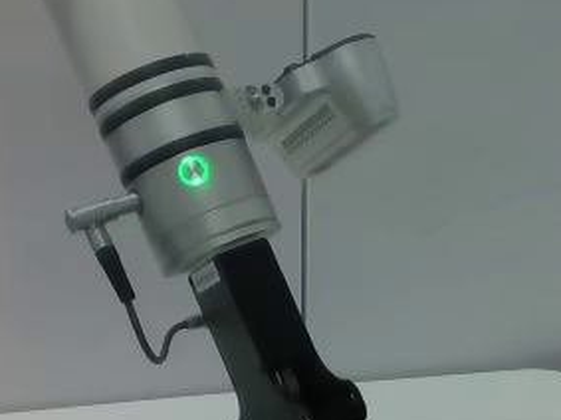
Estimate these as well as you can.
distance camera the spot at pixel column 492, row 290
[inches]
Approximately 36.0 in.
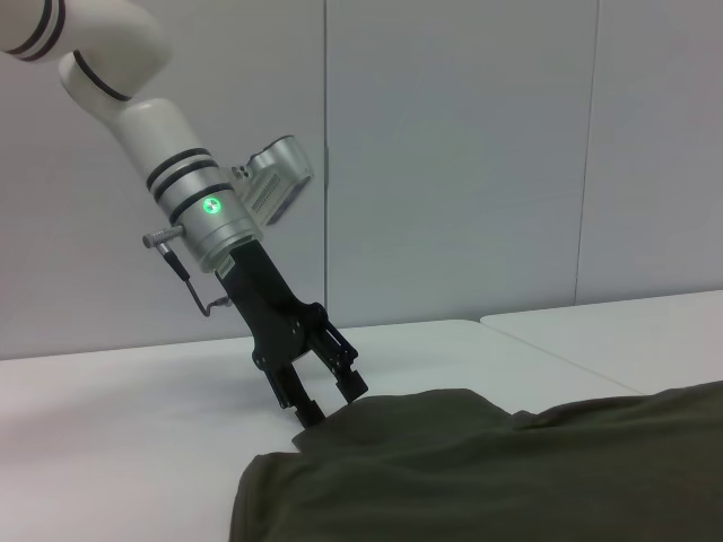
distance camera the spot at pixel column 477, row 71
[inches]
Approximately 35.2 in.
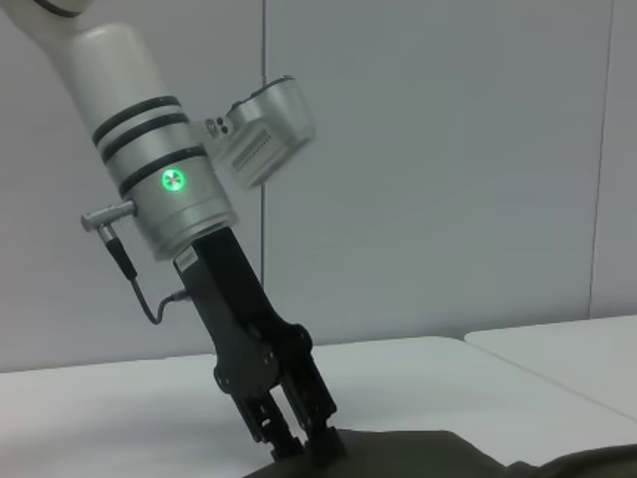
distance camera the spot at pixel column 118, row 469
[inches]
Approximately 22.8 in.
